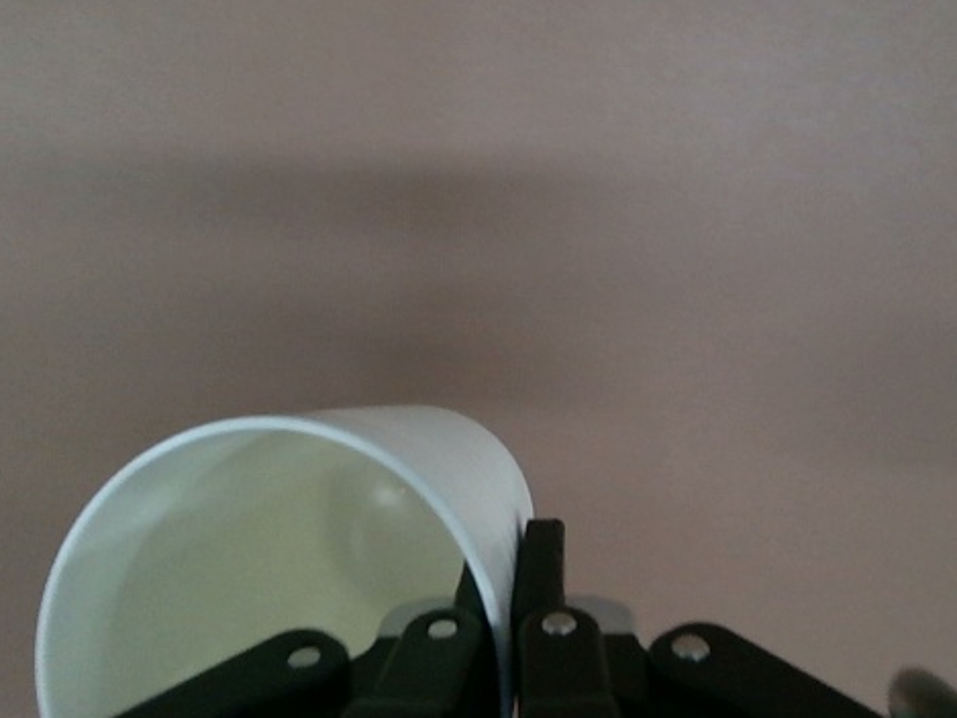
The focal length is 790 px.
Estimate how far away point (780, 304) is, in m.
0.368
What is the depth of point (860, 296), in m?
0.366
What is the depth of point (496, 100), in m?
0.356
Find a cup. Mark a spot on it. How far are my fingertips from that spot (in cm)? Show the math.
Where the fingertips would meet: pixel (518, 561), depth ~ 16.4 cm
Cup: pixel (254, 527), depth ~ 18.6 cm
Forward = object depth - fingertip depth = 18.6 - 16.4 = 2.2 cm
Right of the fingertips ~ -6.4 cm
Down from the fingertips ~ 0.0 cm
Distance = sqrt(forward**2 + right**2 + down**2) = sqrt(2.2**2 + (-6.4)**2 + 0.0**2) = 6.8 cm
